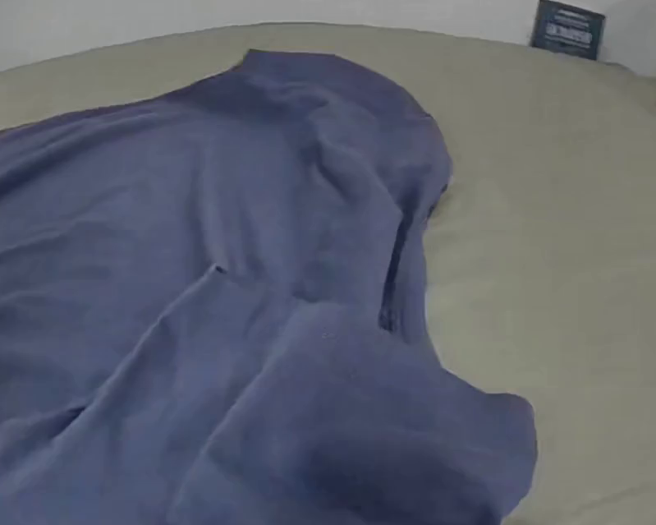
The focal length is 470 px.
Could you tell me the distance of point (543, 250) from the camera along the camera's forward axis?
0.921ft

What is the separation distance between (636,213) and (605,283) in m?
0.12

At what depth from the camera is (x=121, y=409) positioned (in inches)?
8.58

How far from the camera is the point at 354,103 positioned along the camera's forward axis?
1.270 ft

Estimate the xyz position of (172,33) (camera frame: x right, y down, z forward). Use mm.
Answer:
(-386, -576, 1057)

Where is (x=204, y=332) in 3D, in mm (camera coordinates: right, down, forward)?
(-68, 36, 251)

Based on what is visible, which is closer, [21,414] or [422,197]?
[21,414]

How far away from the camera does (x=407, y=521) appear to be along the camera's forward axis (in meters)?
0.17

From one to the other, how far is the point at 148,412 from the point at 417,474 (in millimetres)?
136

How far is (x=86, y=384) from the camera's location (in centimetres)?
23.5

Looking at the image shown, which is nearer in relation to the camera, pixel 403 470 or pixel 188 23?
pixel 403 470

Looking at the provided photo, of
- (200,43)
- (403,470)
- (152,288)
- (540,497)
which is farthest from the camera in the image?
(200,43)

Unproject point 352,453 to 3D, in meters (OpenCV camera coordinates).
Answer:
(0.010, 0.082, 0.189)

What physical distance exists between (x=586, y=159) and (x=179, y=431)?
1.334 feet

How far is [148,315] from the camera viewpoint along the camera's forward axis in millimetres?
268

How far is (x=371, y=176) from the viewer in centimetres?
30.5

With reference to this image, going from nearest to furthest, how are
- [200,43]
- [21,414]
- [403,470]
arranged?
[403,470]
[21,414]
[200,43]

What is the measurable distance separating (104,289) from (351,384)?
0.18 metres

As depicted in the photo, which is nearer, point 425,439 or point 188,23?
point 425,439

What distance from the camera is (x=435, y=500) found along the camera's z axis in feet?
0.56

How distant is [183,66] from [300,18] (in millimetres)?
488

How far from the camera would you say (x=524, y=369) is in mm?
208

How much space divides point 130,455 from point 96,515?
34 mm
